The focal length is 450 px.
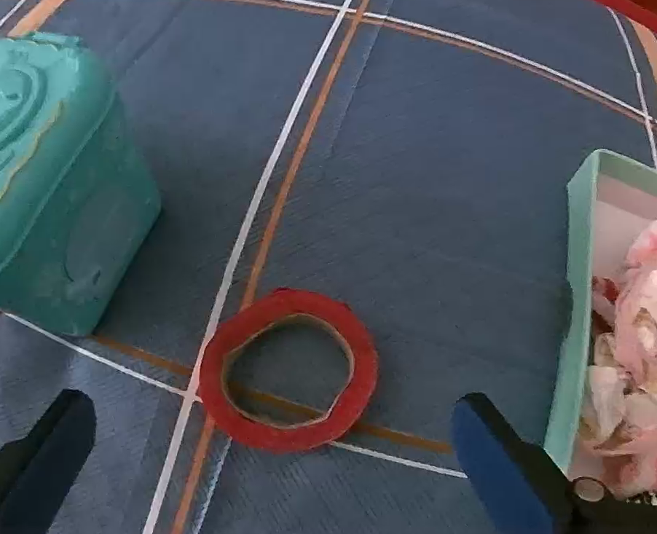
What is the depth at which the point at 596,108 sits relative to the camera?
0.217 m

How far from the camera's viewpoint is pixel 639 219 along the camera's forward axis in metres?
0.184

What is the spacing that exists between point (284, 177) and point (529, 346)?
4.72 inches

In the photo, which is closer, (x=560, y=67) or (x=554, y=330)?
(x=554, y=330)

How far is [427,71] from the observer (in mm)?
213

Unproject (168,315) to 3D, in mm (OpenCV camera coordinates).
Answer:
(-58, 18, 157)

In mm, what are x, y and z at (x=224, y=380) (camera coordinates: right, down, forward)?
(-33, 37, 140)

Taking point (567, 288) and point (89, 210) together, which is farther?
point (567, 288)

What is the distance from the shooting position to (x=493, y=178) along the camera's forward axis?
0.620ft

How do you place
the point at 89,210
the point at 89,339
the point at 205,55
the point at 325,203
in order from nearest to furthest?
the point at 89,210
the point at 89,339
the point at 325,203
the point at 205,55

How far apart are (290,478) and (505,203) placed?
0.140m

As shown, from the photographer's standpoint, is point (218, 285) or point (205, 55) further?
point (205, 55)

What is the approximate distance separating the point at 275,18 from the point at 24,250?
0.638 feet

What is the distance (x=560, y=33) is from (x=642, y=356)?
0.749ft

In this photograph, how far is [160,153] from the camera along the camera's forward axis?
18.3 cm

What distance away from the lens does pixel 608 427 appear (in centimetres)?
12.0

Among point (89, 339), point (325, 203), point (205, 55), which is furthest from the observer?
point (205, 55)

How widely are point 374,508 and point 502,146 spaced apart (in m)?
0.164

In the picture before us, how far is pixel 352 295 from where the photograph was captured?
0.165m

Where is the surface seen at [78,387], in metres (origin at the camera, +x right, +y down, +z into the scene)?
(-0.092, 0.045, 0.144)

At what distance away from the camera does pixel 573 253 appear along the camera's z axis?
166 mm

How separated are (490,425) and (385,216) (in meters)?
0.103

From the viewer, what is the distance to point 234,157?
7.25 inches
